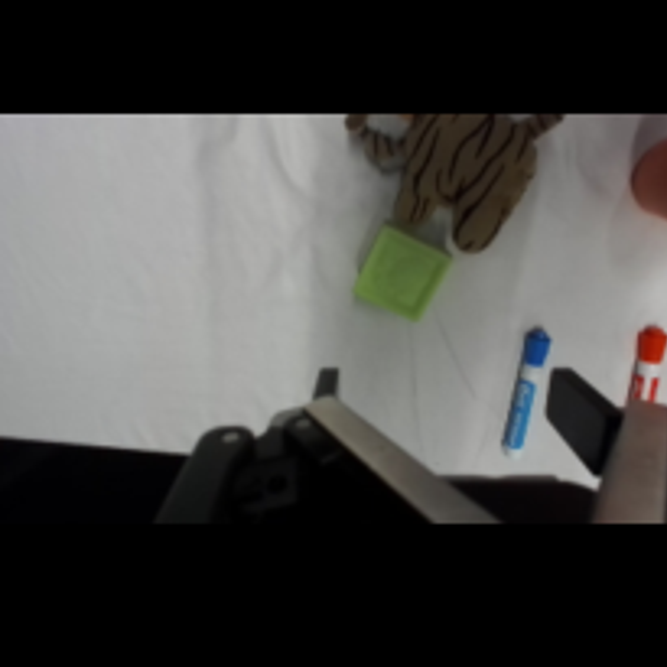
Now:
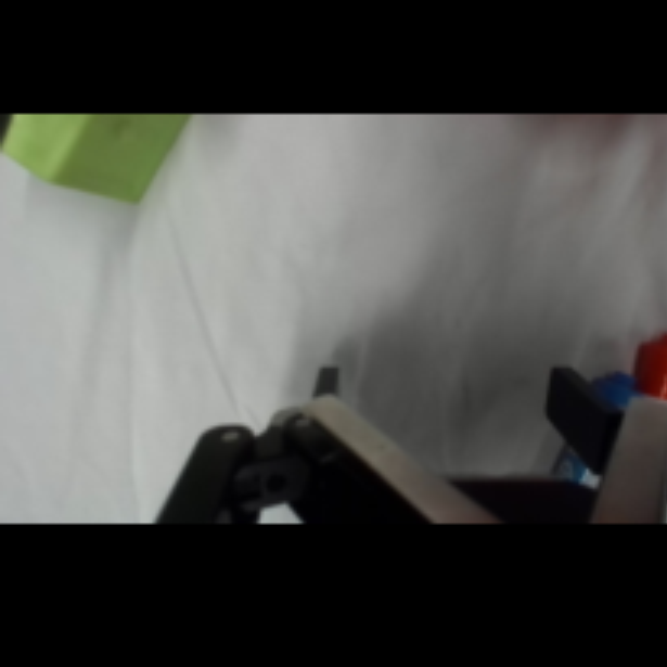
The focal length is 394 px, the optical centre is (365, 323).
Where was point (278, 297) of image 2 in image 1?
[490, 339]
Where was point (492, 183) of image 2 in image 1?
[610, 265]
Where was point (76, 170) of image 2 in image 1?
[418, 312]
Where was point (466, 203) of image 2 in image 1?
[595, 277]
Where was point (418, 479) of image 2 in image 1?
on the gripper
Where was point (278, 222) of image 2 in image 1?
[489, 302]
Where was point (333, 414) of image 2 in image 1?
on the gripper
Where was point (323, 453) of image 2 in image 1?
on the gripper
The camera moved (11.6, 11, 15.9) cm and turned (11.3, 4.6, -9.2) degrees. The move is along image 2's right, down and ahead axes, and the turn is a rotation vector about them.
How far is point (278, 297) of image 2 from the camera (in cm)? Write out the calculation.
In image 1: (490, 339)
Lens distortion: small
Corrected for the turn = (490, 339) rotated by (-11.3, -4.6, 9.2) degrees = (449, 435)
Parallax in x = 449 - 278 = 171 px
Pixels from centre = 449 - 365 = 84 px
Depth = (focal length * move right - pixels from centre * move ahead) / parallax = (394 * 11.6 - 84 * 15.9) / 171 = (4570.4 - 1335.6) / 171 = 3234.8 / 171 = 18.9 cm
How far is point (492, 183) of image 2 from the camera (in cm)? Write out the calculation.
In image 1: (610, 265)
Lens distortion: small
Corrected for the turn = (610, 265) rotated by (-11.3, -4.6, 9.2) degrees = (568, 379)
Parallax in y = 379 - 183 = 196 px
Pixels from centre = 379 - 323 = 56 px
Depth = (focal length * move down - pixels from centre * move ahead) / parallax = (394 * 11 - 56 * 15.9) / 196 = (4334 - 890.4) / 196 = 3443.6 / 196 = 17.6 cm
